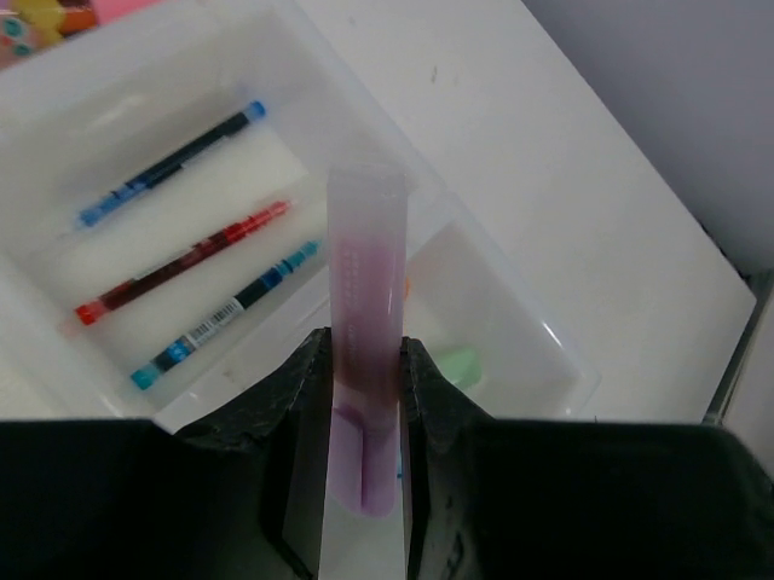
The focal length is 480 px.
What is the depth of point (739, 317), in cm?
40.7
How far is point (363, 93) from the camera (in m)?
0.213
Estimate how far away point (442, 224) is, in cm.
21.4
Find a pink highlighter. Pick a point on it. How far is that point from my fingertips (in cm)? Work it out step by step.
Where the fingertips would meet: at (367, 347), depth ≈ 14.9 cm
Pink highlighter: at (367, 193), depth ≈ 12.4 cm
Forward = object depth − fingertip depth = 12.4 − 14.9 = -2.5 cm
Right of the fingertips ≈ 0.1 cm
Down from the fingertips ≈ -4.3 cm
Total distance = √(forward² + right² + down²) = √((-2.5)² + 0.1² + (-4.3)²) = 5.0 cm
